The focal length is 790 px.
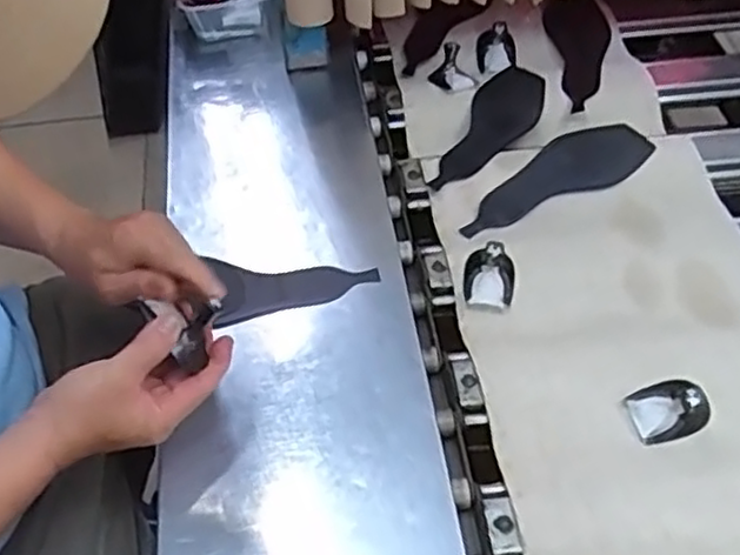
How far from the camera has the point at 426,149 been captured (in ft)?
3.020

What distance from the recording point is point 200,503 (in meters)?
0.627

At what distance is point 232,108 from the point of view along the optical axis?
3.052ft

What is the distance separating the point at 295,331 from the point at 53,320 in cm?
27.4

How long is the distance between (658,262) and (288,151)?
40.7 cm

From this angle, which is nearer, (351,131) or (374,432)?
(374,432)

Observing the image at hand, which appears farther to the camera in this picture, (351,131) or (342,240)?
(351,131)

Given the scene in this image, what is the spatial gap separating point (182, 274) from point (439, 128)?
446 millimetres

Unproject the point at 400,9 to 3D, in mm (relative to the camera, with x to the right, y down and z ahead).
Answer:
(34, -305, 906)

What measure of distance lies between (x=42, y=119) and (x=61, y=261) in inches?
68.02

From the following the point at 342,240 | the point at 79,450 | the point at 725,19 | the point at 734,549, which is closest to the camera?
the point at 79,450

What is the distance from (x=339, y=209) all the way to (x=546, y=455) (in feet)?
1.049

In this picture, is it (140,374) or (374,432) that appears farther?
(374,432)

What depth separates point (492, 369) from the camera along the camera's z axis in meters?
0.743

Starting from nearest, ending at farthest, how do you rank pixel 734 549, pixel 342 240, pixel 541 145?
pixel 734 549 → pixel 342 240 → pixel 541 145

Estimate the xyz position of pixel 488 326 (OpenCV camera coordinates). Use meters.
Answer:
(0.113, 0.047, 0.770)

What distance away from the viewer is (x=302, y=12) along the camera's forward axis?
2.970 feet

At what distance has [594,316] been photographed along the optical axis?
780mm

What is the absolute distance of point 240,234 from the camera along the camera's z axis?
0.813 m

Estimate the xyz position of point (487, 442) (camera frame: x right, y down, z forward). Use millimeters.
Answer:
(102, 144, 705)

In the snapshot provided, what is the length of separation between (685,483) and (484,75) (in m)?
0.565

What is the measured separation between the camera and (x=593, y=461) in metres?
0.686

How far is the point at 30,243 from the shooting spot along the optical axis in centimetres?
68.9
